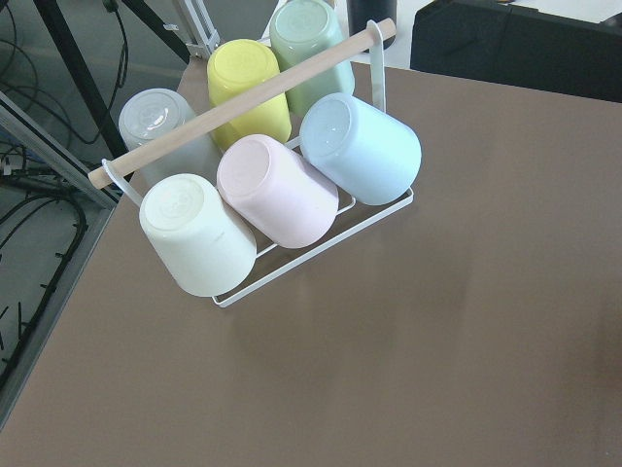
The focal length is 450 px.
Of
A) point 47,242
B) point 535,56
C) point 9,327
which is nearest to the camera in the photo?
point 535,56

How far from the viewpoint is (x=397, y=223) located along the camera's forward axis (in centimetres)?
45.9

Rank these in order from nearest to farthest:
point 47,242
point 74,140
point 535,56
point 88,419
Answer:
point 88,419, point 535,56, point 47,242, point 74,140

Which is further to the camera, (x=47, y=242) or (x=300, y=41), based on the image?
(x=47, y=242)

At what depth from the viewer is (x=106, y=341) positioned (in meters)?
0.454

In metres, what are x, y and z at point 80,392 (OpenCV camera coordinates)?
(-0.224, 0.152, 0.437)

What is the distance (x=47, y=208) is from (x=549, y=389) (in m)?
1.520

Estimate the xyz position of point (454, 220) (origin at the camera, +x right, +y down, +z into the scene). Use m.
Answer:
(0.143, -0.016, 0.452)

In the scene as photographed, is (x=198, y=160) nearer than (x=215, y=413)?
Yes

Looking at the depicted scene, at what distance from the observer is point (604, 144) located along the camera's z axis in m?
0.460

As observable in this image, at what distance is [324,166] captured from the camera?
1.098ft

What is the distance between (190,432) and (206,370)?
0.181 feet

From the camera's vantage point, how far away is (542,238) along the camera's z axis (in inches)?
16.98

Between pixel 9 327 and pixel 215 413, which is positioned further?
pixel 9 327

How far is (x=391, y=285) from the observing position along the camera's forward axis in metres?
0.435

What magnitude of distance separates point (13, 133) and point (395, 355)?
1.041m

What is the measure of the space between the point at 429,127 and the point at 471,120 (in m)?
0.046

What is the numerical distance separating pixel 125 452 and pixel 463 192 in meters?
0.407

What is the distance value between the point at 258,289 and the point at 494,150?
285 millimetres

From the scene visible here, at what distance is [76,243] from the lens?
137.0 centimetres

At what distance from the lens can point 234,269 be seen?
35.4 cm

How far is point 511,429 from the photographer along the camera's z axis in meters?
0.373

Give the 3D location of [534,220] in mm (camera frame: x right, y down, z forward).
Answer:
(217, -15, 440)
